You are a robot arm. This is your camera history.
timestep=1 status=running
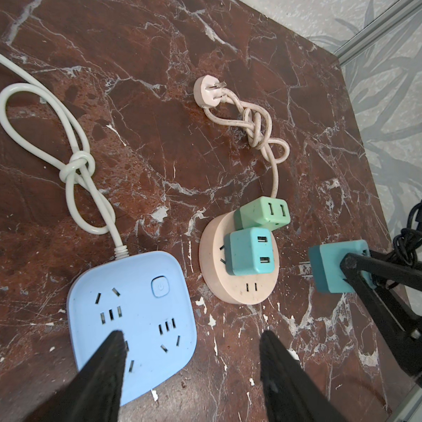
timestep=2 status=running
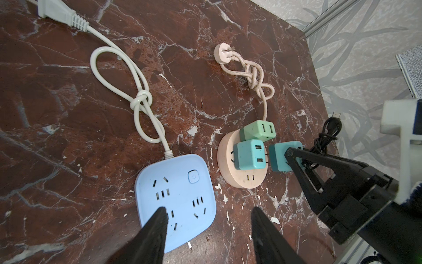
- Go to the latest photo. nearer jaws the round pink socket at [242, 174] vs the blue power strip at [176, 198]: The blue power strip.
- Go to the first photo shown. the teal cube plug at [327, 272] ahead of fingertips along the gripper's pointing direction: 11 centimeters.
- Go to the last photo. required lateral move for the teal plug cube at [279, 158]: Right.
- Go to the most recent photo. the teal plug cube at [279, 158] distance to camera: 23 centimeters.
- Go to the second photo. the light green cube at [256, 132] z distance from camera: 23 centimeters.
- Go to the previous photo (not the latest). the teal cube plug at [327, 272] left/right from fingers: 12 centimeters to the right.
